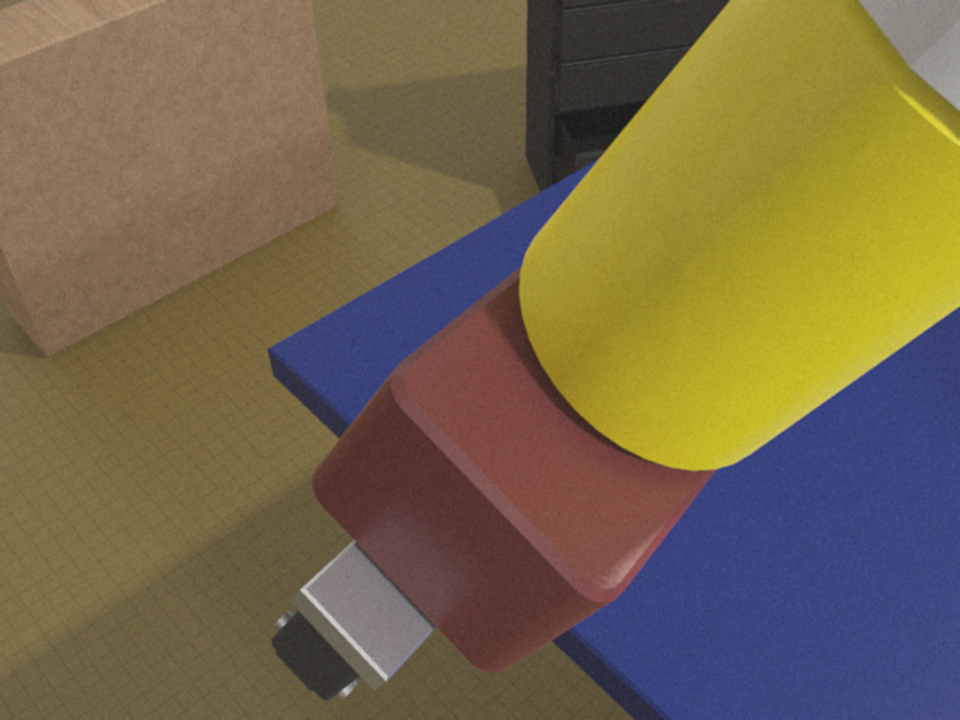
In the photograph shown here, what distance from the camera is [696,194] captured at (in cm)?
13.7

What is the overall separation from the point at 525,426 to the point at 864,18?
0.237ft

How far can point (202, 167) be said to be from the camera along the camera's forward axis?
1753 mm

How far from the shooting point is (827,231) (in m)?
0.13

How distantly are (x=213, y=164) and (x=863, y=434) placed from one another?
131.5cm

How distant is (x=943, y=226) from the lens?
0.403 feet

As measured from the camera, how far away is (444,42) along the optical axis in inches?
94.14

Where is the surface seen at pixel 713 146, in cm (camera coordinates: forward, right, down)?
(13.4, 2.8, -2.5)

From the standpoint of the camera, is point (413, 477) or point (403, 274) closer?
point (413, 477)

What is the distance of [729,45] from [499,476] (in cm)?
6.4

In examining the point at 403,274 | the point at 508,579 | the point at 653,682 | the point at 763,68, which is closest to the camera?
the point at 763,68

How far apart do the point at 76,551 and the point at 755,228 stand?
59.15 inches

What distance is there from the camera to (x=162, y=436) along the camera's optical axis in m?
1.64

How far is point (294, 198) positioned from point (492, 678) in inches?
36.52

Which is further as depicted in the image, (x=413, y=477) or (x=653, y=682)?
(x=653, y=682)

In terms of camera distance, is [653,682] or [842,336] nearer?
[842,336]

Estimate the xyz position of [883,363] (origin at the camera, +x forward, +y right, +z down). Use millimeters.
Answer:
(714, 255, 2)

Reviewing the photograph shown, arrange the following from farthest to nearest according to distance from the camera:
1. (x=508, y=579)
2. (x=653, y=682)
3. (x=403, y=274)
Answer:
(x=403, y=274) → (x=653, y=682) → (x=508, y=579)

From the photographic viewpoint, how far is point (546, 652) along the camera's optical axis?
137.8cm

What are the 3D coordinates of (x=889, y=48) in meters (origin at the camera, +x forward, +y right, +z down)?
(0.116, 0.042, -0.032)

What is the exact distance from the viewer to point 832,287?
13.3 cm

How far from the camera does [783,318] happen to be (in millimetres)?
138

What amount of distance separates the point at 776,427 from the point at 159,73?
1.59m
